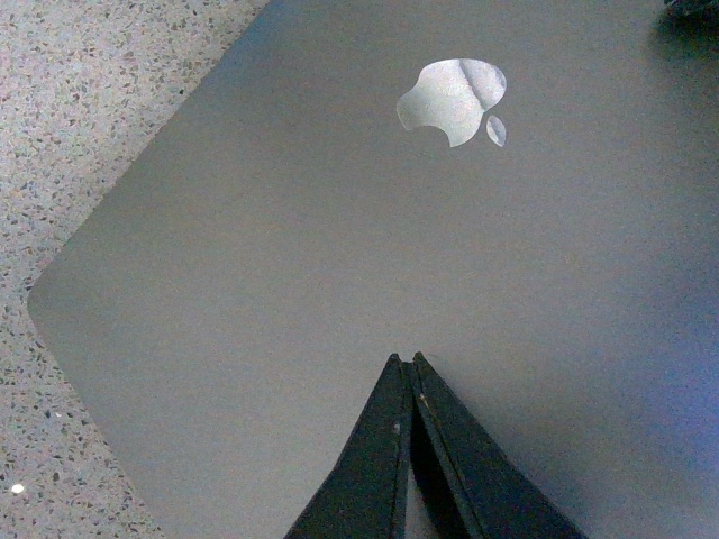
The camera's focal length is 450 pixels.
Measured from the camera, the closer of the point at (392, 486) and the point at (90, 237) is the point at (392, 486).
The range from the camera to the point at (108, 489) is 172 mm.
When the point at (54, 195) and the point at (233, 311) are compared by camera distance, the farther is the point at (54, 195).
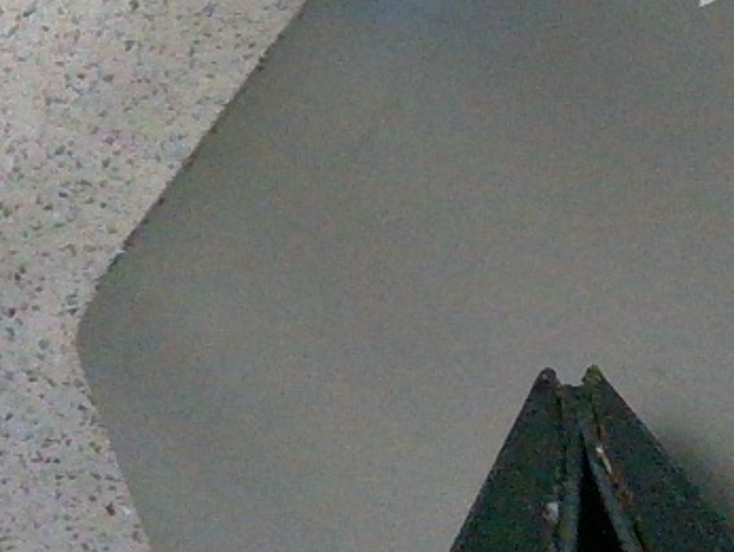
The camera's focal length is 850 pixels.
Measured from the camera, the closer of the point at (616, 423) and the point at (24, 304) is the point at (616, 423).
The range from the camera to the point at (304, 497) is 213 mm.
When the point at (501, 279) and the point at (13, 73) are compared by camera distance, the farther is the point at (13, 73).
